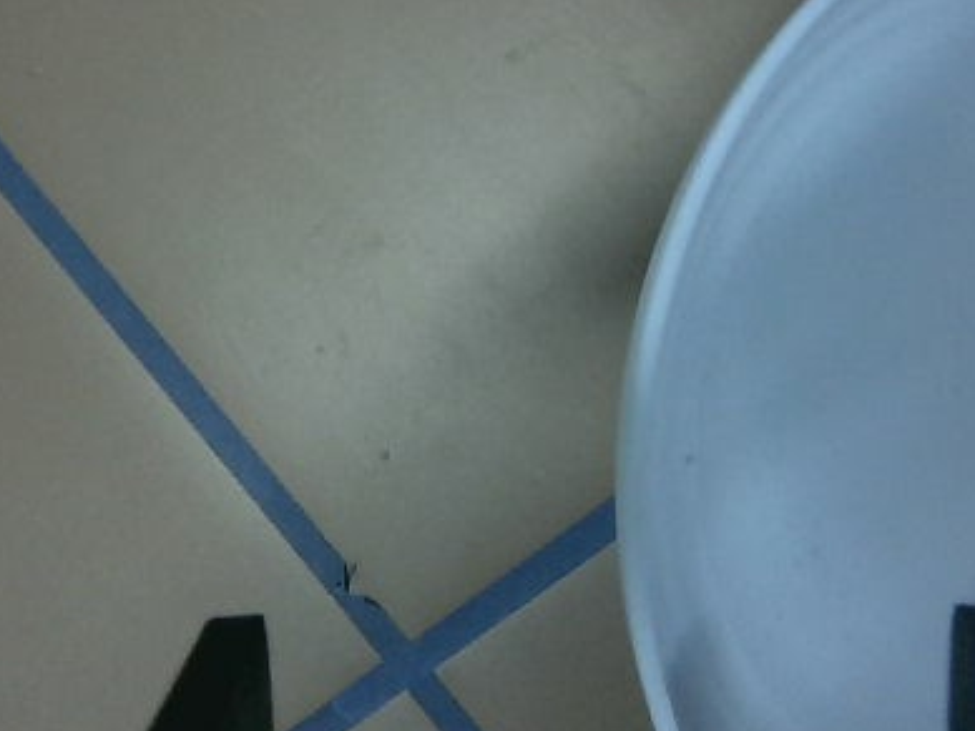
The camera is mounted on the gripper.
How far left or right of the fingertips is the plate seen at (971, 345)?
Right 9.2 centimeters
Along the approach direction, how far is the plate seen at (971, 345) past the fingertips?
11.1 centimeters
